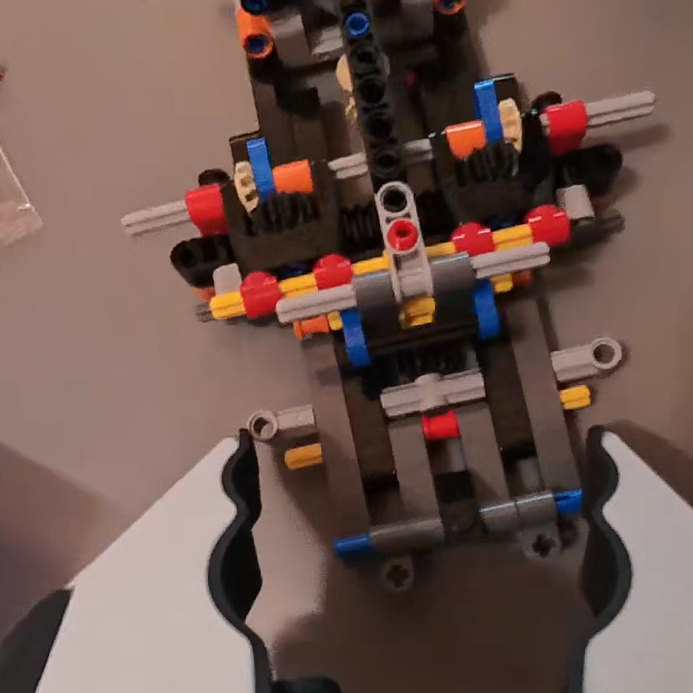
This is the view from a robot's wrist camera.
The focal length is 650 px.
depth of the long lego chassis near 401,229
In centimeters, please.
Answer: around 14.2 centimeters
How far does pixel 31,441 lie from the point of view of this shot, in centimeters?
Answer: around 17.9 centimeters
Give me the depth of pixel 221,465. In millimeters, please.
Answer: around 118 millimeters
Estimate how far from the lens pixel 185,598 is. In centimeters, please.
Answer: around 8.5 centimeters
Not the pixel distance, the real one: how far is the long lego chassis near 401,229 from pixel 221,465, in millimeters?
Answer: around 61 millimeters
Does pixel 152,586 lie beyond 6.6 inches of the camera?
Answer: no
